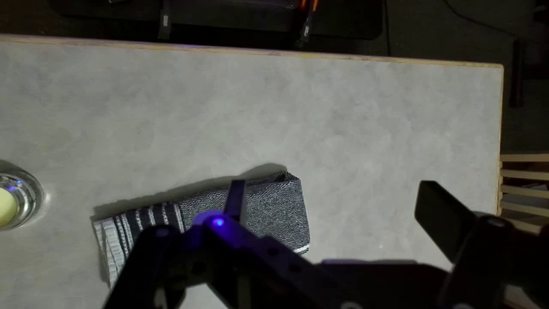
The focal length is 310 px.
| measured depth of the spot at pixel (377, 47) (mm) | 1567 |
| closest to lens, the silver candle jar located at (25, 201) or the spot at pixel (421, 108) | silver candle jar located at (25, 201) |
| camera depth of the spot at pixel (510, 47) (mm) | 1881 |
| the spot at pixel (116, 140)/the spot at pixel (505, 175) closer to camera | spot at pixel (116, 140) |
| range to the spot at pixel (280, 166) (mm) | 586 |
